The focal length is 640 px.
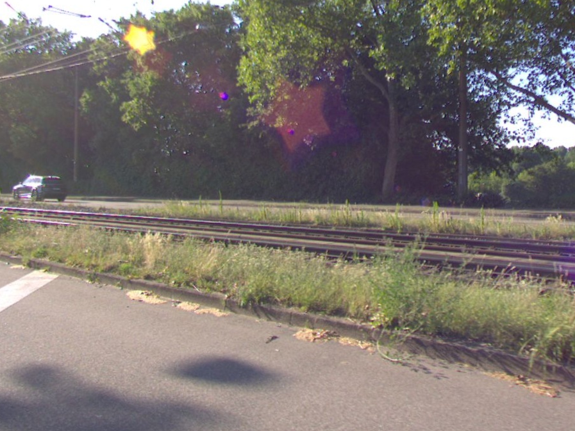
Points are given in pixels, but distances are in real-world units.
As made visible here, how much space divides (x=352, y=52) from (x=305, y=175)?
7796 millimetres

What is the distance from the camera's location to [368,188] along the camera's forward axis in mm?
36097

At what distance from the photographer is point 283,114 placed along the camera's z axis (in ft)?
122

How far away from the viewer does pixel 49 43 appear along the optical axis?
229 ft

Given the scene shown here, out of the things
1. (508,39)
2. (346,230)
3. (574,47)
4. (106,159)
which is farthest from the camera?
(106,159)

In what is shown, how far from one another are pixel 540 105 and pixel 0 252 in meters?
31.5

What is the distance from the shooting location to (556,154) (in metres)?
33.8

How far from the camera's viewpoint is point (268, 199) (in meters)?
41.6

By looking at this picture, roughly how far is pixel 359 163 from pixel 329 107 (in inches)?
155

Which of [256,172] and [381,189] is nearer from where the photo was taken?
[381,189]

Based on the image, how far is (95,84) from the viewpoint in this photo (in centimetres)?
6493

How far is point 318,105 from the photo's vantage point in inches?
1433

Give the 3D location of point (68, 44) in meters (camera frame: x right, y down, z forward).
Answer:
(-23.24, -17.85, 70.15)

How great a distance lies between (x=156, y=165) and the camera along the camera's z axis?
51.0m

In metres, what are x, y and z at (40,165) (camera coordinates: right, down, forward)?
(-23.65, -4.82, 64.72)

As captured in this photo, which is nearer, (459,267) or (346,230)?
(459,267)

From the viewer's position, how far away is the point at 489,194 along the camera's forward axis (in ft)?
101

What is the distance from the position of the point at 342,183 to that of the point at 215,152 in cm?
1177

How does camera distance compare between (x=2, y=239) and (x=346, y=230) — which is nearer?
(x=2, y=239)

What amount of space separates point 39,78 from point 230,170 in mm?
28117

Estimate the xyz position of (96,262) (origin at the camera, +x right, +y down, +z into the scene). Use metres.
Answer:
(-2.74, 0.64, 9.76)

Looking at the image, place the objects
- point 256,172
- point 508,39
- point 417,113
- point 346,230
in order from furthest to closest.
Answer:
point 256,172
point 417,113
point 508,39
point 346,230

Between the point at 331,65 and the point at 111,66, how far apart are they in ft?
91.7
